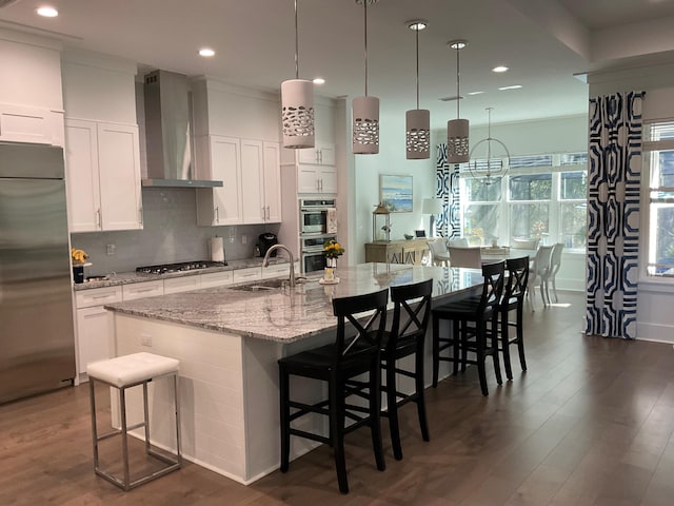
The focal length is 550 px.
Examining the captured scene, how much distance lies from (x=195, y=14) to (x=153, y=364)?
2471mm

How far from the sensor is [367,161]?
8766 mm

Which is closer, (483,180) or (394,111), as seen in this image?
(394,111)

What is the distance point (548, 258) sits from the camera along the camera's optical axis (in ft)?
25.9

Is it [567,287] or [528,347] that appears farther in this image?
[567,287]

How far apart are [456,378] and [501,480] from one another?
1.74m

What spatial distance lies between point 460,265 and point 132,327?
15.3 ft

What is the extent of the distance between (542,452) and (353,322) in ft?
4.89

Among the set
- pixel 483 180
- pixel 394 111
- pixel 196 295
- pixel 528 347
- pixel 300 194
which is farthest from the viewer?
pixel 483 180

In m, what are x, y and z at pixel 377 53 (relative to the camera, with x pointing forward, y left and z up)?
(5.04, -0.37, 1.82)

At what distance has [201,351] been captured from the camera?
313 centimetres

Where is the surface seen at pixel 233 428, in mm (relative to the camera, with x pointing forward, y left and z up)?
(3012, 564, -954)

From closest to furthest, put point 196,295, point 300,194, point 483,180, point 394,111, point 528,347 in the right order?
point 196,295 → point 528,347 → point 300,194 → point 394,111 → point 483,180

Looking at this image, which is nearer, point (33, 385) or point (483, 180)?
point (33, 385)

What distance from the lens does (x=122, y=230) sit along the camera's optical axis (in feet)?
17.4

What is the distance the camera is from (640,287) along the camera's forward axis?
19.4 ft

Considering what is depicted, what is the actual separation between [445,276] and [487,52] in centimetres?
210

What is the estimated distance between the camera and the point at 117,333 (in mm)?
3650

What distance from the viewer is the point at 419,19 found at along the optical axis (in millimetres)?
4148

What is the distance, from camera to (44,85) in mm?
4496

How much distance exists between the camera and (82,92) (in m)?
4.91

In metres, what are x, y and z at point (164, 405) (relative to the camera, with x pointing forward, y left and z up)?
(3.40, 1.06, -0.93)

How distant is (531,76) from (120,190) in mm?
4494
